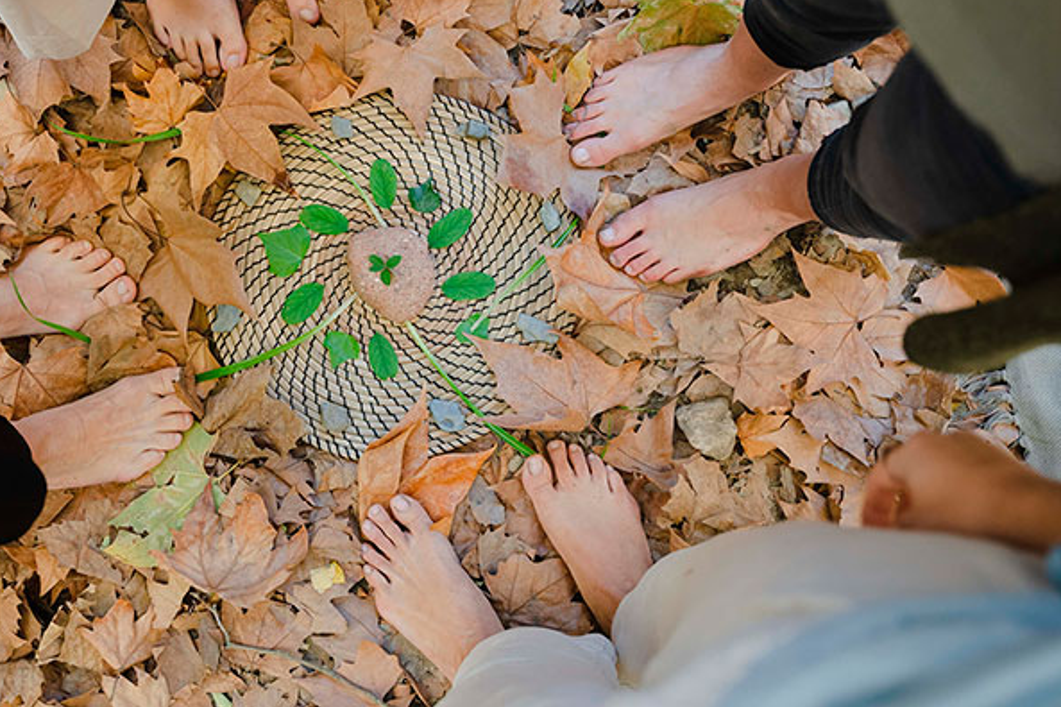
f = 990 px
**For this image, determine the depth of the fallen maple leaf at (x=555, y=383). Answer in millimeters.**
941 mm

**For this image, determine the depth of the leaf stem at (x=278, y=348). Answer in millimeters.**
944 mm

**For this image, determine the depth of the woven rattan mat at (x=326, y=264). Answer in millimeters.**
944 mm

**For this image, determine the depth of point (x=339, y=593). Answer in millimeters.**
942 mm

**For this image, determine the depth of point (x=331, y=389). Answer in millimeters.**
941 mm

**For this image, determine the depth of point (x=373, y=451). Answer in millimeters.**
937 mm

